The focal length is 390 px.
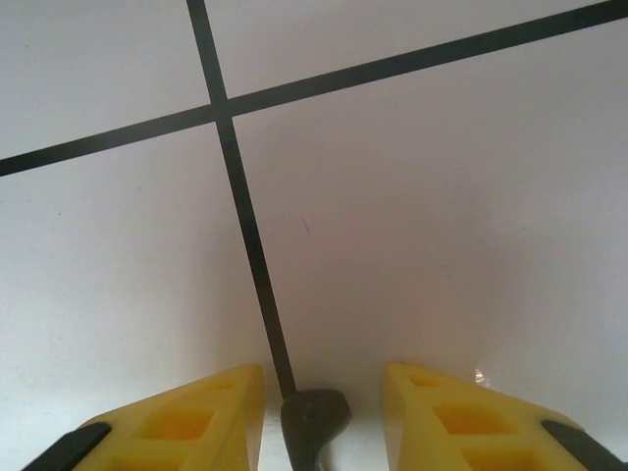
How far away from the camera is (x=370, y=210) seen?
0.284ft

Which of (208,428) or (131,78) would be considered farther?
(131,78)

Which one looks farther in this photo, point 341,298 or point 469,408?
point 341,298

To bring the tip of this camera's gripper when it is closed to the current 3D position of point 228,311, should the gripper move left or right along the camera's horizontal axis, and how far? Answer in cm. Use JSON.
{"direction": "left", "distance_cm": 2.3}

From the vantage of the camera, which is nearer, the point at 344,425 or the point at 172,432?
the point at 172,432

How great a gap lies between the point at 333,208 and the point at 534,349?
5.6cm

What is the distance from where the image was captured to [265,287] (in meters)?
0.092

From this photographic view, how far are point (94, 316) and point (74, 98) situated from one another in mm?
54

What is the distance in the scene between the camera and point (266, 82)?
85mm

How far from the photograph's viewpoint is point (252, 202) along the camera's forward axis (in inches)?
3.52

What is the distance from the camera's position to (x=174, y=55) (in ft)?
0.282

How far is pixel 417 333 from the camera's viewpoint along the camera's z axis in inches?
3.54

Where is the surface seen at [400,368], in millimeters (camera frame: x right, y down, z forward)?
(19, 28, 84)

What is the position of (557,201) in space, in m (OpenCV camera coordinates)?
(0.052, -0.008, 0.082)

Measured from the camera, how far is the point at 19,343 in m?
0.103

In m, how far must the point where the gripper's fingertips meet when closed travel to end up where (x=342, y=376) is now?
0.005

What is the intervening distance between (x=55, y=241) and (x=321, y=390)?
76 mm

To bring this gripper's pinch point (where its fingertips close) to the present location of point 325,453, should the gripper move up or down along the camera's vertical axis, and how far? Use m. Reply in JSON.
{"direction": "down", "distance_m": 0.020}

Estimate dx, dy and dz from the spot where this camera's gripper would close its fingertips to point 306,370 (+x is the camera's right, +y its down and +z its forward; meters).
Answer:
(-0.004, -0.002, 0.002)

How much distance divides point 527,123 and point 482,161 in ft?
0.038

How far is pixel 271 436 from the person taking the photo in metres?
0.099

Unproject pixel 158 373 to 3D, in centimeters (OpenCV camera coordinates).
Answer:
(-4.0, 3.5, 10.0)

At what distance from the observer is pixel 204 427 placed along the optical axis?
0.069 meters

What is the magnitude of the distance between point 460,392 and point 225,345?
0.180 ft

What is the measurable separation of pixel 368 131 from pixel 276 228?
30mm
